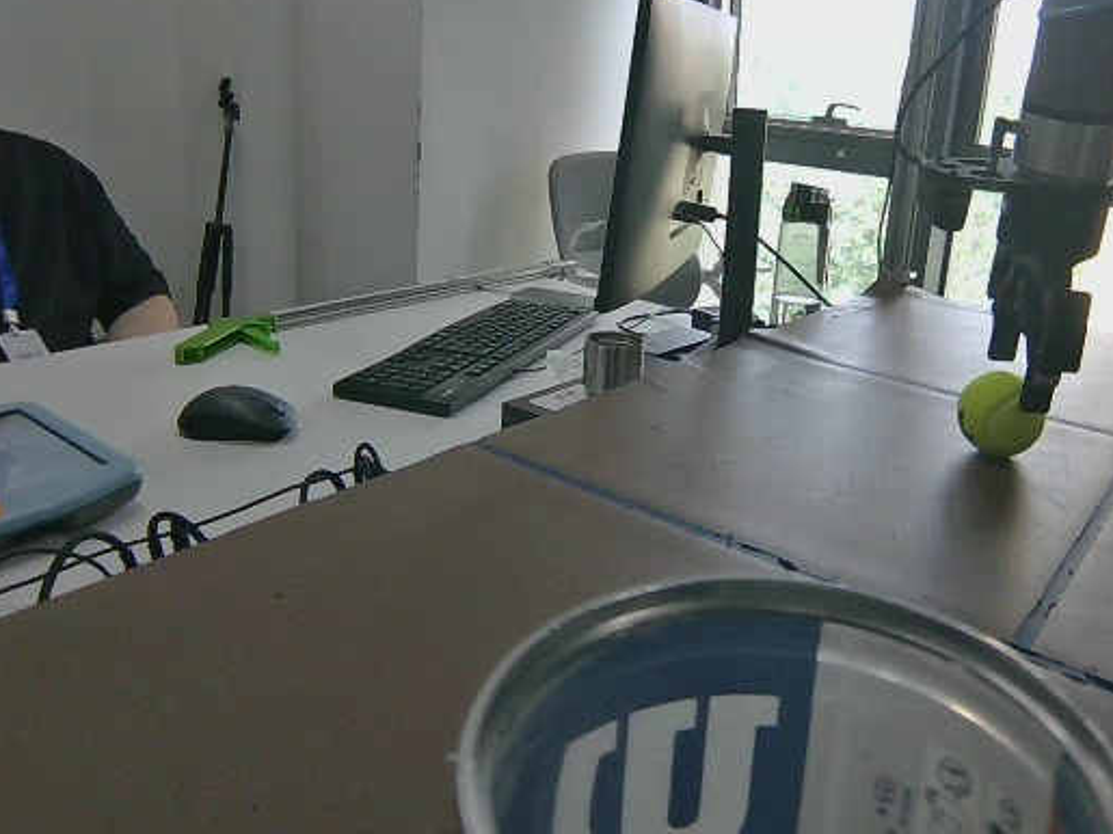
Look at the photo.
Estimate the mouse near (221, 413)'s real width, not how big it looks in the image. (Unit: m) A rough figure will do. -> About 0.05 metres.
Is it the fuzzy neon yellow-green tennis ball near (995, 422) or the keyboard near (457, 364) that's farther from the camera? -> Probably the keyboard.
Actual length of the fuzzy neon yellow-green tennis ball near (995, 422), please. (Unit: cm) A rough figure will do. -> Around 7 centimetres long.
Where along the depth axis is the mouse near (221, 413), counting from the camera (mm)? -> I'd estimate 958 millimetres.
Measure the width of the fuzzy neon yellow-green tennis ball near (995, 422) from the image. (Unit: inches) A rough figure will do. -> 2 inches wide.
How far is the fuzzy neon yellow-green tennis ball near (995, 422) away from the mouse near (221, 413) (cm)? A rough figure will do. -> ~71 centimetres
